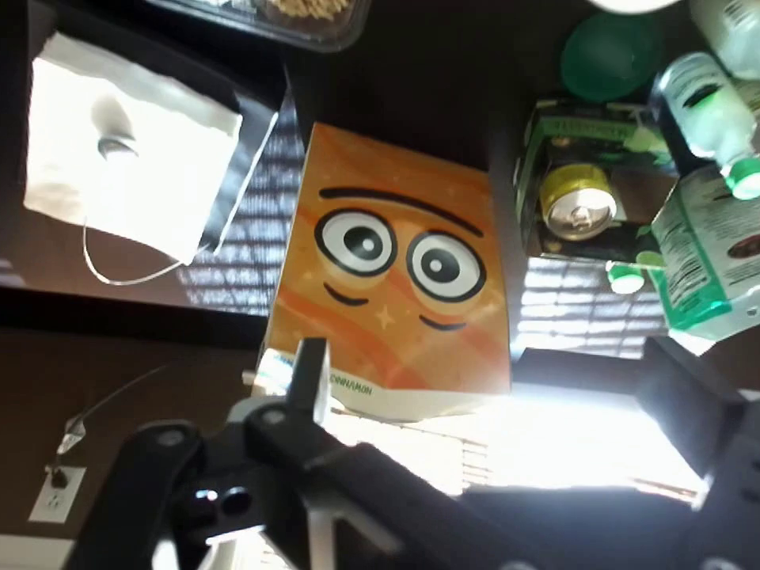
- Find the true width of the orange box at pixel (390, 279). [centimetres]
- ~18.5 cm
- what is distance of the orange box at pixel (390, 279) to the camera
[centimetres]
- ~47.0 cm
